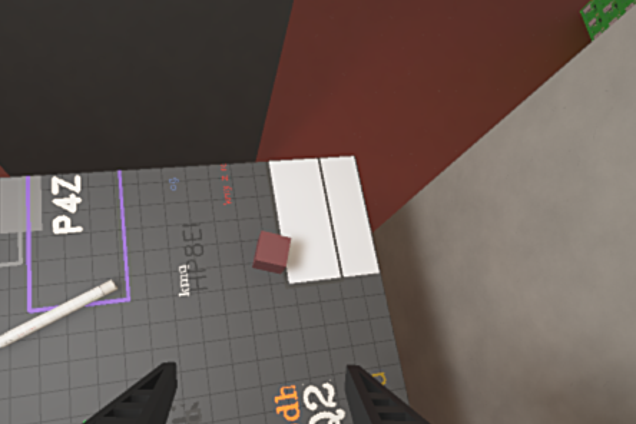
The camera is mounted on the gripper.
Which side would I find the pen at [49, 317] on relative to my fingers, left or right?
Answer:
Left
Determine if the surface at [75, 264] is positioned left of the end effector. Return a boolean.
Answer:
True
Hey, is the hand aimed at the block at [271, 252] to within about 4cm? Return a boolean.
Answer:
True
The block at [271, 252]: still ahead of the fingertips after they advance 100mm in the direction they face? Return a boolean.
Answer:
True
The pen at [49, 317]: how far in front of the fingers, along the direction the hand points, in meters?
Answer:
Around 0.219m
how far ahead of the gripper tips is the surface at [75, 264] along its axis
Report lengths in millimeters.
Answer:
Around 259mm
